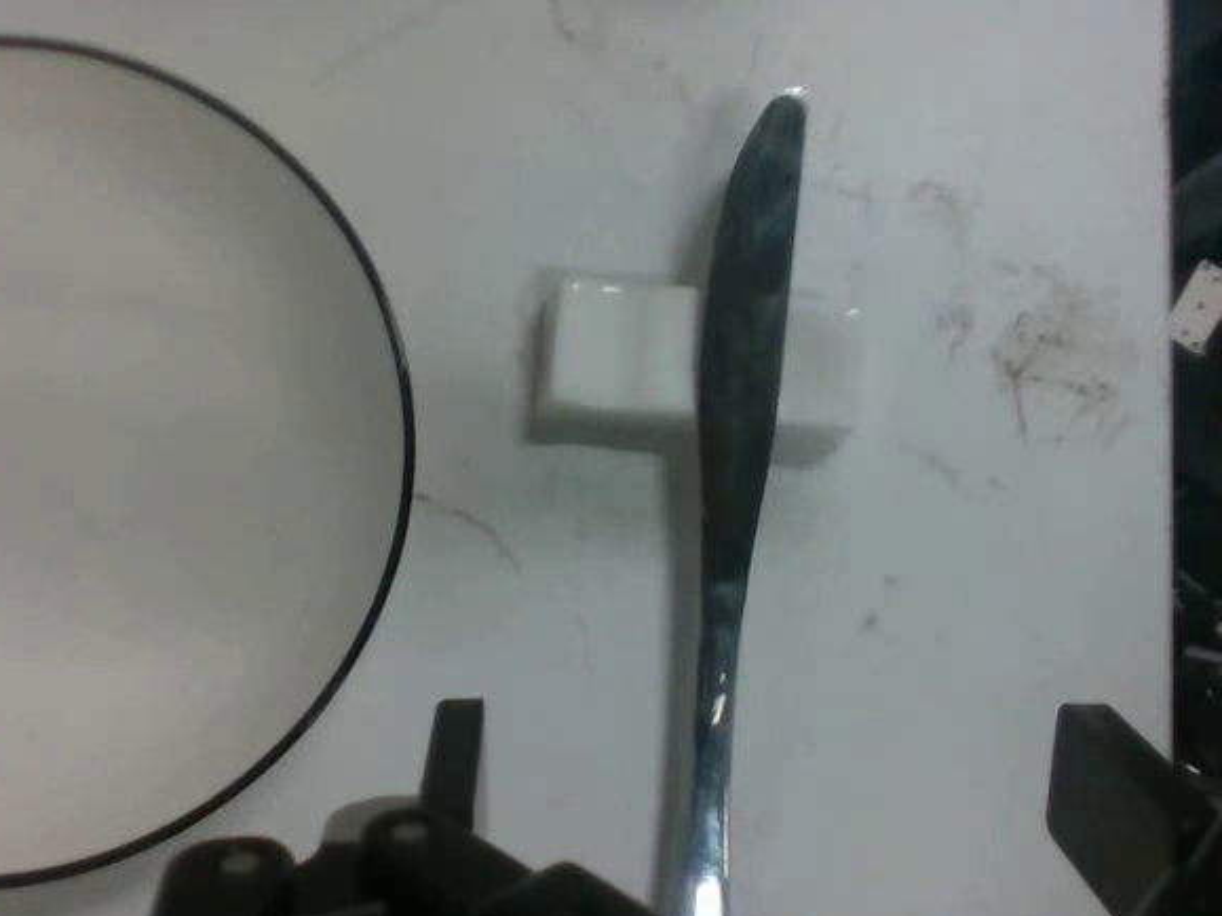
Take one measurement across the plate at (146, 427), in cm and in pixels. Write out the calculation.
Physical size ~ 16.4 cm
Edges: (142, 66), (142, 847)
Size in the image = 847 - 66 = 781 px
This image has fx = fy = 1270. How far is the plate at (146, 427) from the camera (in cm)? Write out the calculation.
Depth = focal length * physical size / size in the image = 1270 * 16.4 / 781 = 26.7 cm
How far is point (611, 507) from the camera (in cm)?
29.6
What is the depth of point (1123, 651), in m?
0.298
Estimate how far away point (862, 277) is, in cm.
30.5
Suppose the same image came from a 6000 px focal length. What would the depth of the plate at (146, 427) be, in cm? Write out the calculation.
Depth = focal length * physical size / size in the image = 6000 * 16.4 / 781 = 126.0 cm
